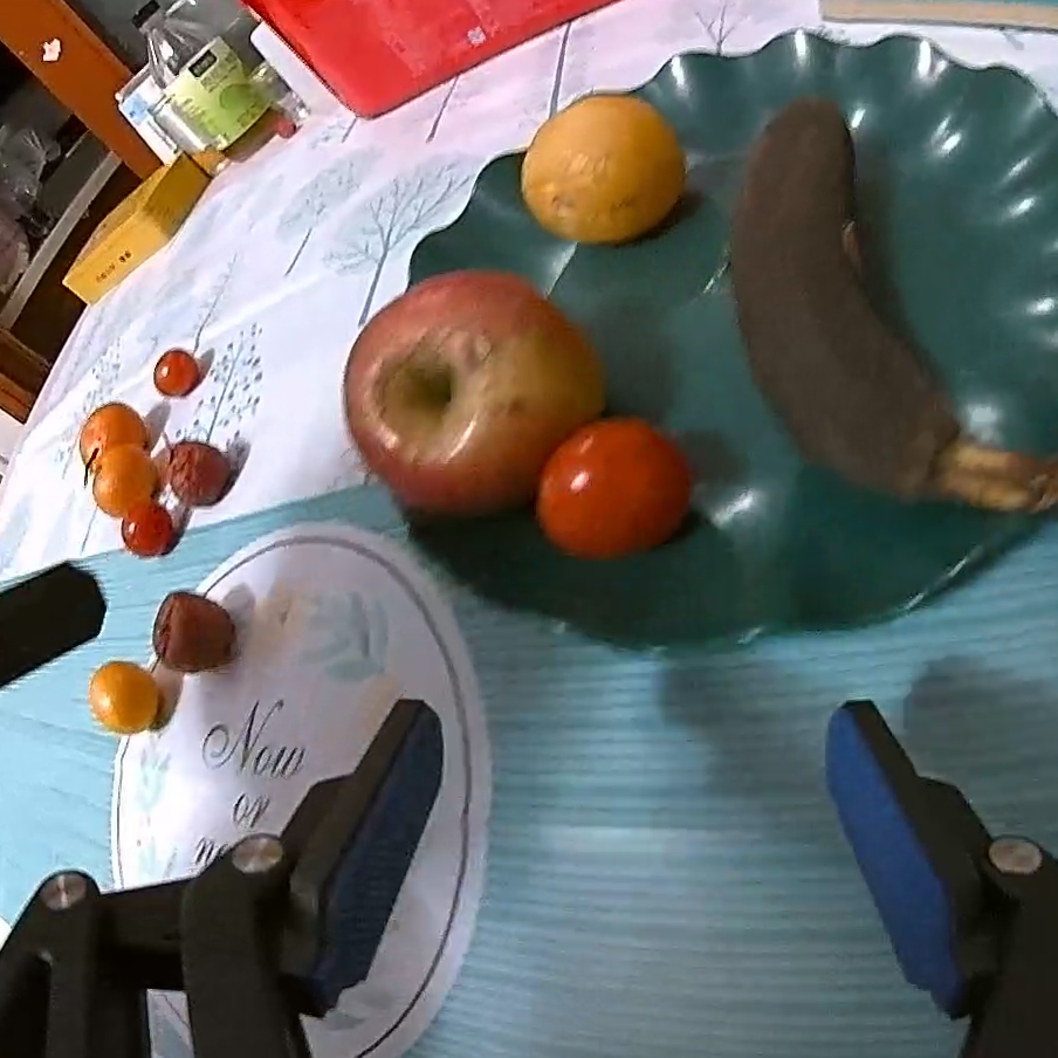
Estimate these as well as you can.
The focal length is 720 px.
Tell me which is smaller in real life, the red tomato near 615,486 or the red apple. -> red tomato
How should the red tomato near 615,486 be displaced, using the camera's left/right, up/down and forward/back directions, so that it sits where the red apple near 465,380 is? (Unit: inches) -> left by 1.4, up by 1.0, forward by 0.1
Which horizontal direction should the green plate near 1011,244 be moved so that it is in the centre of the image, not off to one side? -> left
